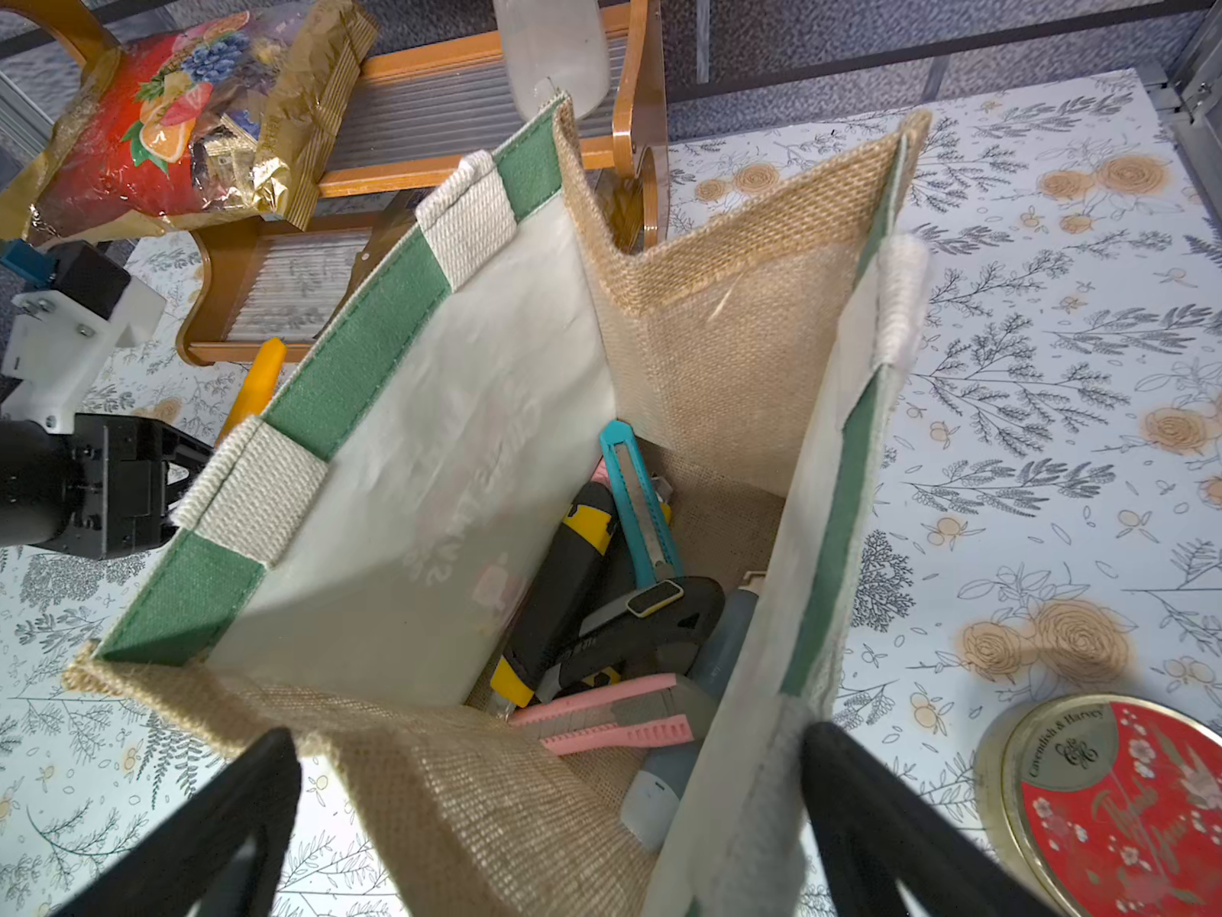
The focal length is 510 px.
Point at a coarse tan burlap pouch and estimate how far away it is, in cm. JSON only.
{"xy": [759, 322], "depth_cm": 20.7}
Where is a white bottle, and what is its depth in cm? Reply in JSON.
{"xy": [555, 49], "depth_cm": 30.2}
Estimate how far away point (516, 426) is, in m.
0.289
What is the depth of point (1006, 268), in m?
0.387
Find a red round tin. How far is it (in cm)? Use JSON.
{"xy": [1126, 807], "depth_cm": 22.3}
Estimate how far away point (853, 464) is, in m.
0.120
